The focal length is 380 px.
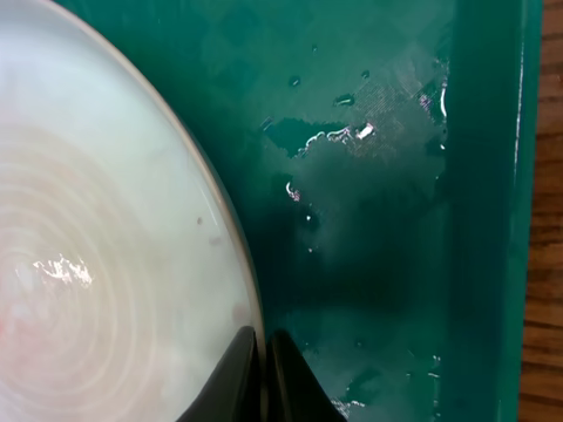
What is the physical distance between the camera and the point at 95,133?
5.10 inches

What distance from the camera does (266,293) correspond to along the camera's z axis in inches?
4.93

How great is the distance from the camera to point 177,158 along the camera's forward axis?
0.125m

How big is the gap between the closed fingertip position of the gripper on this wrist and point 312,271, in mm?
35

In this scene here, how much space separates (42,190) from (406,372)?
14.0 cm

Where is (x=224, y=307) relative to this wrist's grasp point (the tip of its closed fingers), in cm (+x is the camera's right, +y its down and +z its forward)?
(-1.4, -0.3, 3.0)

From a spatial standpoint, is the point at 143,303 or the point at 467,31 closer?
the point at 467,31

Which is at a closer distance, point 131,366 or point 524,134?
point 524,134

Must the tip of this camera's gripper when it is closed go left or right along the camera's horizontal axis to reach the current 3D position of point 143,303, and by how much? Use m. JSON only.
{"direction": "left", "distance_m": 0.043}

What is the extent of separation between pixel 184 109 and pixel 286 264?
0.062 metres

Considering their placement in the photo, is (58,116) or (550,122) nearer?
(550,122)

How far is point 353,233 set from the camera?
0.391 ft

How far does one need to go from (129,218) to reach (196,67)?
5.7 cm

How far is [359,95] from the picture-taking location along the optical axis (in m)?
0.117

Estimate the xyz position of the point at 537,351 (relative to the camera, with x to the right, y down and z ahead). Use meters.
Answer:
(0.074, 0.041, 0.113)

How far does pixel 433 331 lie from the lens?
116 mm

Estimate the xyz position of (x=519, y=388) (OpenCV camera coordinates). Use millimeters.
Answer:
(70, 52, 115)

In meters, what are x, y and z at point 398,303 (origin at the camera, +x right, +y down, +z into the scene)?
(0.035, 0.028, 0.118)

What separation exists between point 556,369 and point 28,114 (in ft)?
0.627

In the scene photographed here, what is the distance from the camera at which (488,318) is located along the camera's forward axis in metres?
0.110

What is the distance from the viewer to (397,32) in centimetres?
11.4

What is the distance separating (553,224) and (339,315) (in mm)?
66

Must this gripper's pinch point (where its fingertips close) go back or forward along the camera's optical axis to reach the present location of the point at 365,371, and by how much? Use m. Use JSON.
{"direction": "forward", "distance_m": 0.026}

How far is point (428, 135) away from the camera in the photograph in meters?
0.114

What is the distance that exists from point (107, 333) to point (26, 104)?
0.089m
